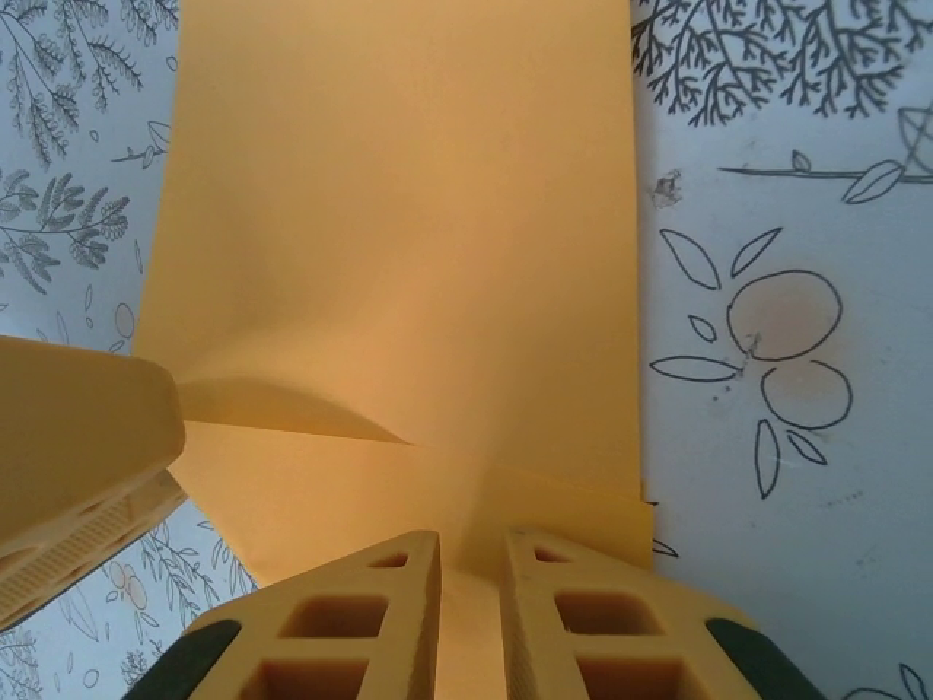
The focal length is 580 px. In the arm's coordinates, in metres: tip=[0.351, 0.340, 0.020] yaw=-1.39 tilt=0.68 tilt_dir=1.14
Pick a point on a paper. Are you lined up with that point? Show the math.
Paper: pixel (397, 261)
Going straight down, the gripper lands at: (481, 551)
Gap right in the picture ≈ -0.017 m
Gap up in the picture ≈ 0.049 m
Picture right, in the arm's axes = (cos(yaw), sin(yaw)) = (cos(-1.39), sin(-1.39)) = (0.180, -0.984)
Picture up, in the arm's axes = (-sin(yaw), cos(yaw)) = (0.984, 0.180)
Move = gap right × picture right + gap up × picture up = -0.017 × (0.180, -0.984) + 0.049 × (0.984, 0.180) = (0.045, 0.026) m
Goal = tip + move = (0.351, 0.340) + (0.045, 0.026) = (0.396, 0.366) m
Length of the move = √(0.045² + 0.026²) = 0.052 m
Lined up (within 0.02 m)? 0.052 ≥ 0.02, so no
